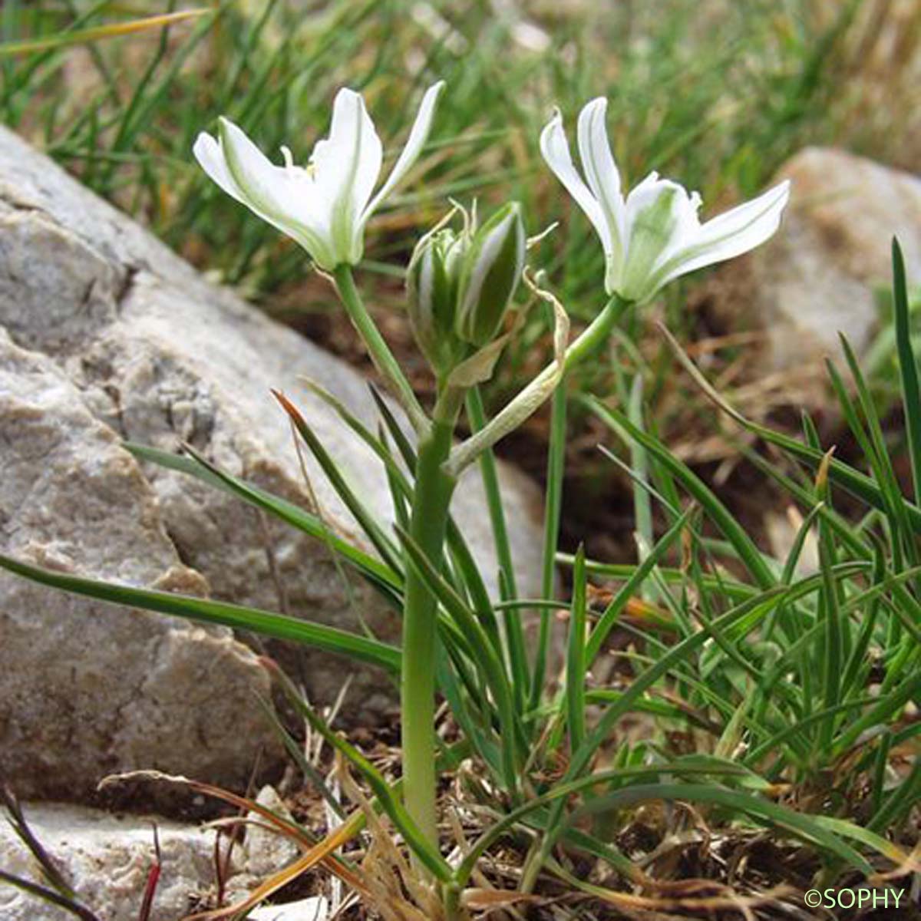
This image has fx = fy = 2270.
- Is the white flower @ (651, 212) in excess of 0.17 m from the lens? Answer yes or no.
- Yes
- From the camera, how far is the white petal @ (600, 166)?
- About 0.313 m
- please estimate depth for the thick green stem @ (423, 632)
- About 0.319 m
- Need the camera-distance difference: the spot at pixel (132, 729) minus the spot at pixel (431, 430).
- About 0.063 m
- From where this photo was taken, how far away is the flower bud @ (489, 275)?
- About 0.300 m
